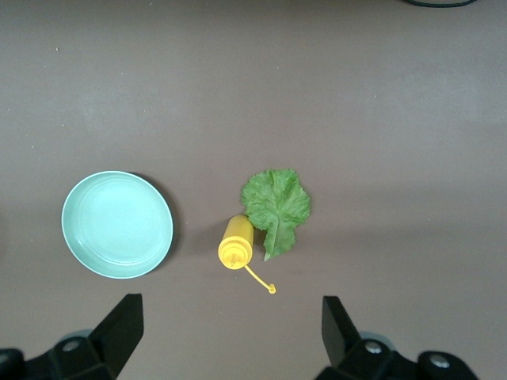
The gap between the jaw tips and the green lettuce leaf at (276, 205) is about 38.2 cm.
The separation between the fingertips and the yellow squeeze bottle at (236, 241) measures 25.7 cm.
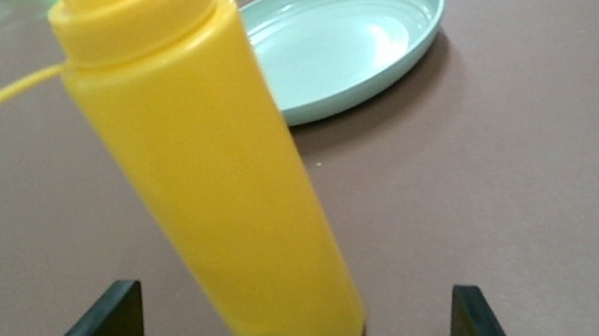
The gap between the jaw tips and the yellow squeeze bottle at (204, 170) is about 5.9 cm.
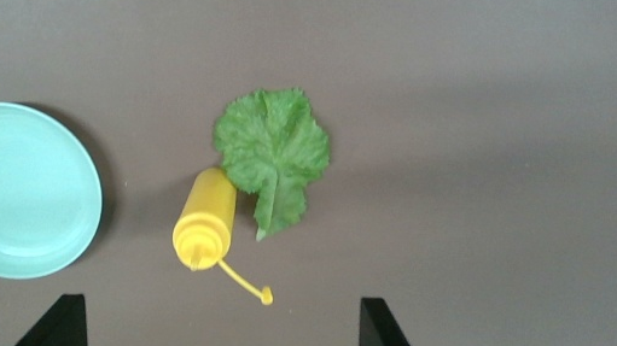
The gap between the jaw tips and the mint green plate at (9, 189) is about 43.6 cm.
